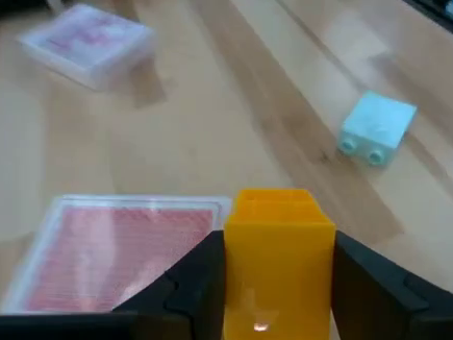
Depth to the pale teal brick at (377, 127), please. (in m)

0.190

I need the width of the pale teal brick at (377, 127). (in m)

0.034

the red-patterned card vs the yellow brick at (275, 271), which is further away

red-patterned card

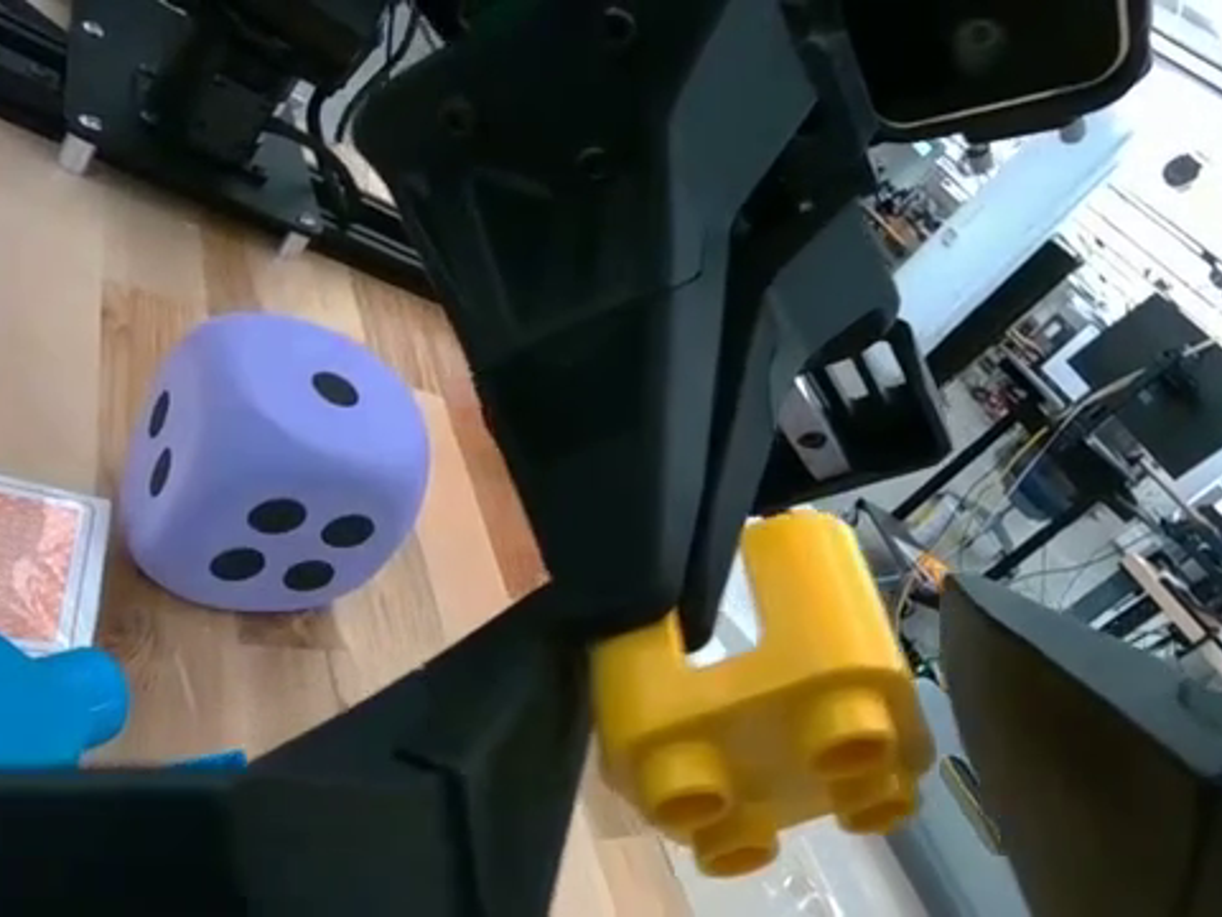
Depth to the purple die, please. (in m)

0.267

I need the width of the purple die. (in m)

0.103

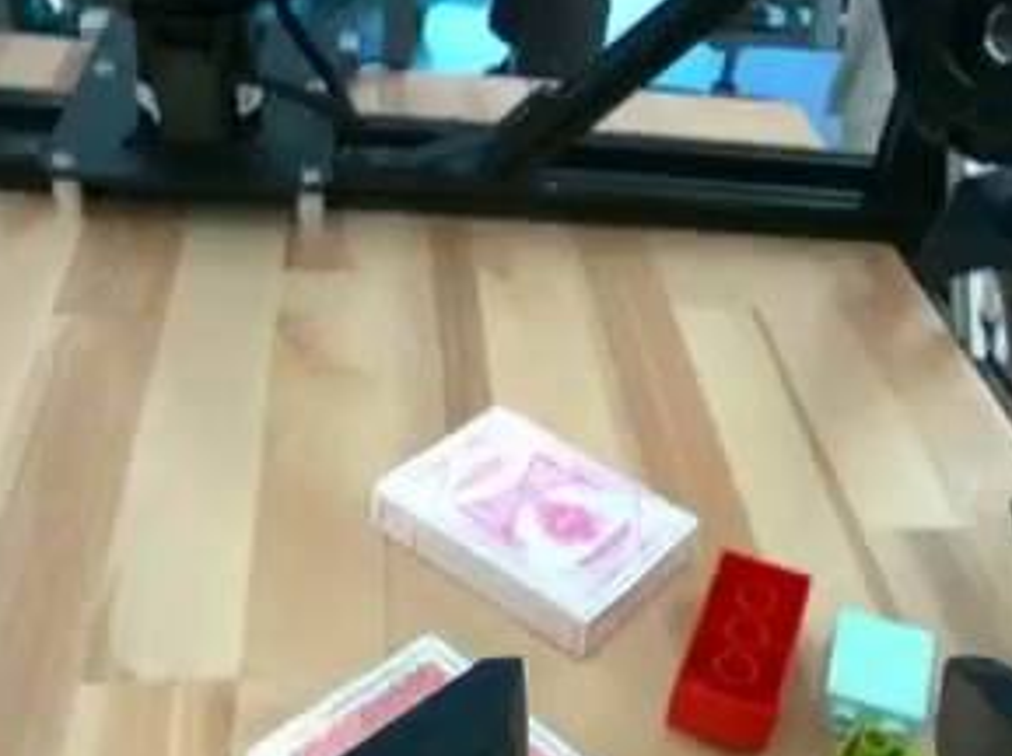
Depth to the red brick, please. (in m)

0.350

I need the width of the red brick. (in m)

0.032

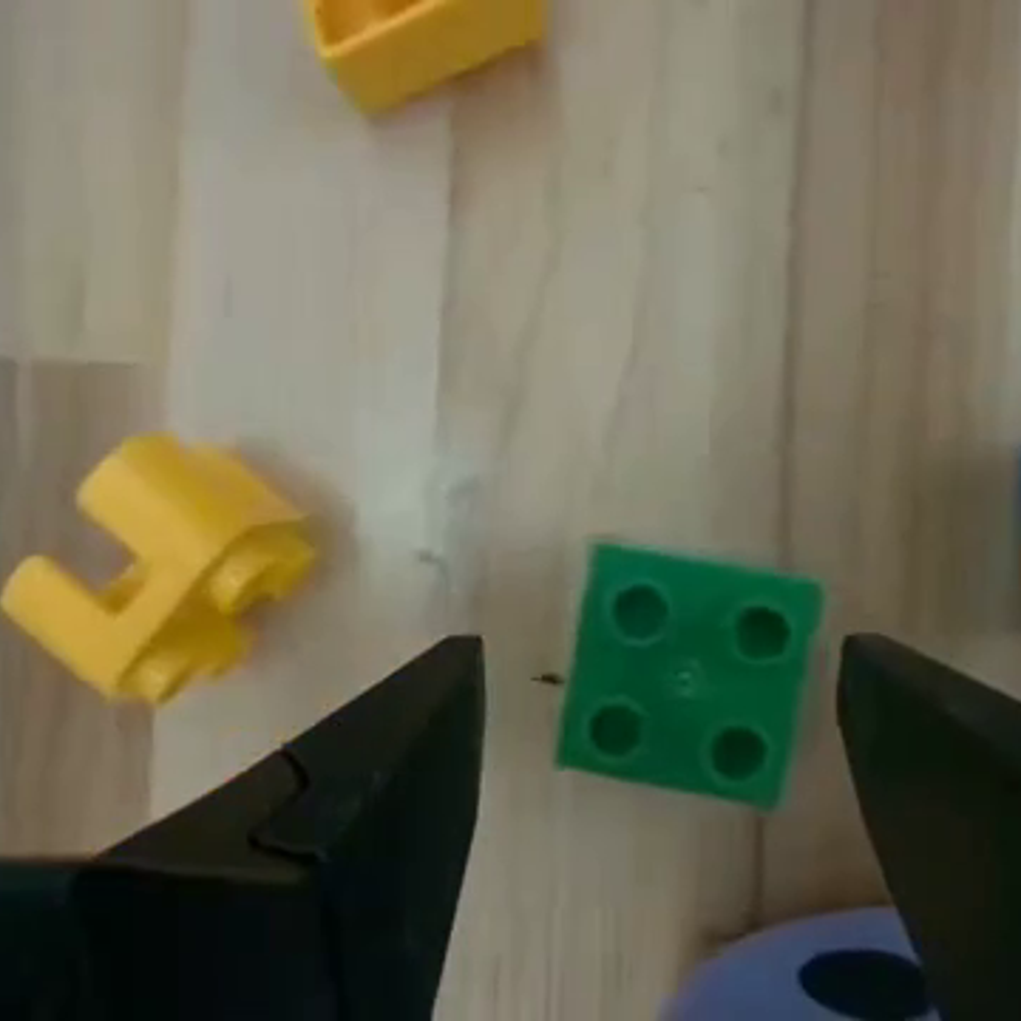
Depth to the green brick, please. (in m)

0.126

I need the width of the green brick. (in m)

0.031

